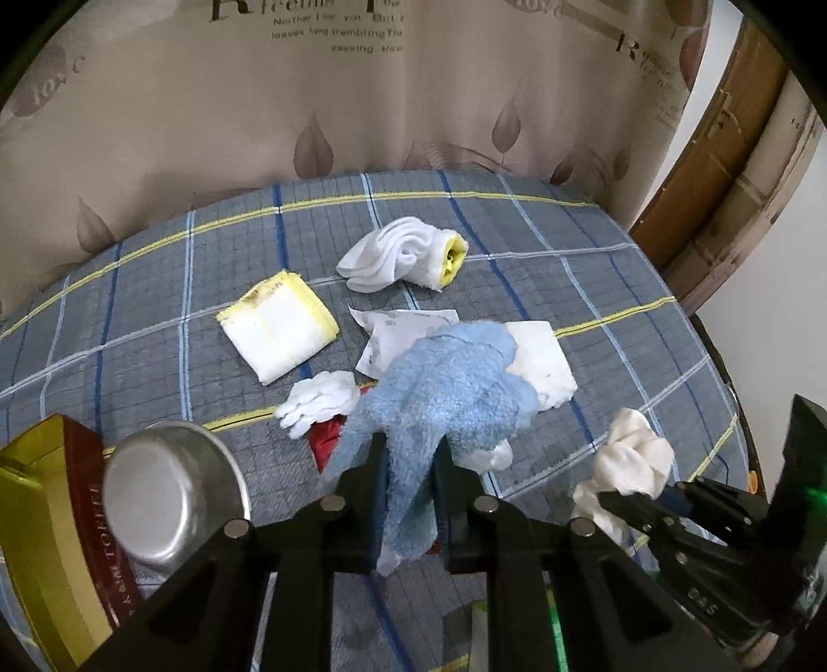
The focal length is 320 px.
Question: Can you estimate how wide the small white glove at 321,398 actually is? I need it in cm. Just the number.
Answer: 3

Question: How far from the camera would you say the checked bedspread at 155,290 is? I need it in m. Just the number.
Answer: 0.24

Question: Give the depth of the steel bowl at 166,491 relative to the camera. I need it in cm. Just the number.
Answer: 14

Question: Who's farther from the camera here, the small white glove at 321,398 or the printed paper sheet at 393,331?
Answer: printed paper sheet

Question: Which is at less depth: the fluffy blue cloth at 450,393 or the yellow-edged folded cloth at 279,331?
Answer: fluffy blue cloth

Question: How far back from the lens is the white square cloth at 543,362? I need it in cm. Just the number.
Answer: 24

